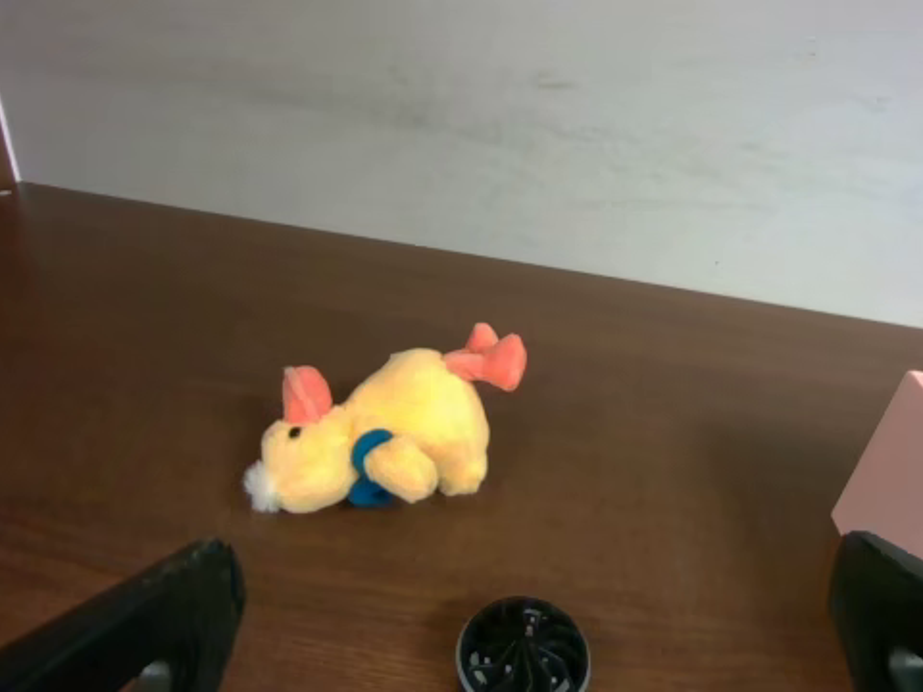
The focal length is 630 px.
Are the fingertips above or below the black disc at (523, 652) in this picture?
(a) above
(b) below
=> a
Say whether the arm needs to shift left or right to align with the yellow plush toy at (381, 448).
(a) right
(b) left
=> b
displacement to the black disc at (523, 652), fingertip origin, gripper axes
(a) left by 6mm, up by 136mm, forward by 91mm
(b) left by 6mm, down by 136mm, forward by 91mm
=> b
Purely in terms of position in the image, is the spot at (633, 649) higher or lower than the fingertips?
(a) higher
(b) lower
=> b
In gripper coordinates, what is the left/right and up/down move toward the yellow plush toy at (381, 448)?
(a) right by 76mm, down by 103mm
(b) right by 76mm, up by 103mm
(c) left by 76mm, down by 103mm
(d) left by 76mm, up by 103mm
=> c
